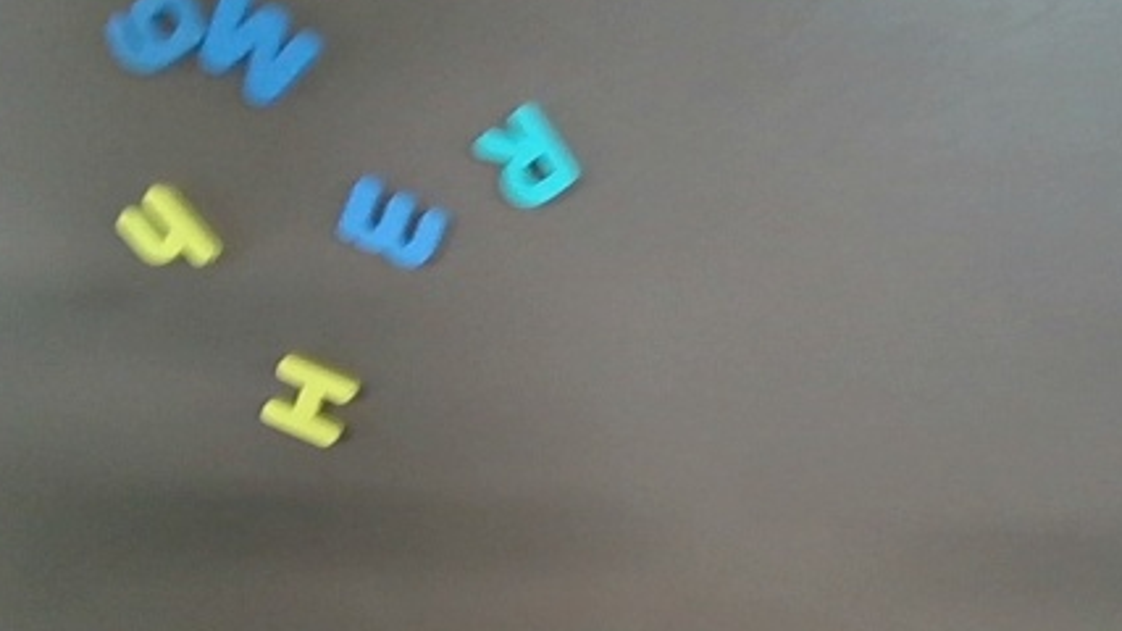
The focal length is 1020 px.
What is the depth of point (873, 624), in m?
0.441
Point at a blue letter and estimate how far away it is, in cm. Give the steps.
Pixel: (240, 35)
Endpoints: (213, 16), (295, 78)
Size in the image = sqrt((295 - 213)**2 + (78 - 16)**2) = 103 px
Real size ~ 3.5 cm
Distance from the camera = focal length * real size / size in the image = 1020 * 3.5 / 103 = 34.7 cm
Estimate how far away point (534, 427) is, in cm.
41.7
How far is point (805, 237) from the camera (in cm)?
39.2
